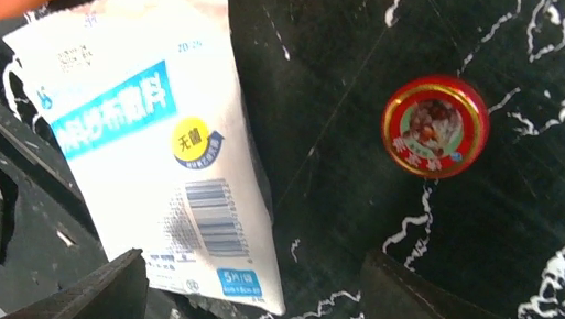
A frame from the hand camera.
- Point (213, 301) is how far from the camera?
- I'd estimate 20.2 centimeters.
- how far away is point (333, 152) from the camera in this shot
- It's about 14.8 centimeters away.
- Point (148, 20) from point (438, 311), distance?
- approx 11.1 centimeters
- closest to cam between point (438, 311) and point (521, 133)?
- Point (438, 311) is nearer the lens.
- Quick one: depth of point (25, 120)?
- Depth: 22.1 centimeters.
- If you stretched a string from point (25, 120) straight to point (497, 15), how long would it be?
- The distance is about 20.2 centimeters.
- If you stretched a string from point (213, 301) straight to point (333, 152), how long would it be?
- It comes to 9.5 centimeters.
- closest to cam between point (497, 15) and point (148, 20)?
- point (497, 15)
